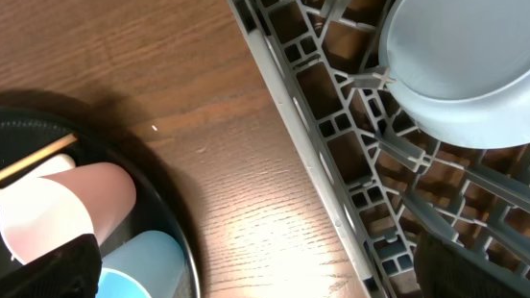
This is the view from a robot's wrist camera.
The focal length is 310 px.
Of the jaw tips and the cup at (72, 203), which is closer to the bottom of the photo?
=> The jaw tips.
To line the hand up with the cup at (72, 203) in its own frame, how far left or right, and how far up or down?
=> 135 mm left, 61 mm down.
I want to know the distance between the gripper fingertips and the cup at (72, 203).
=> 187 mm.
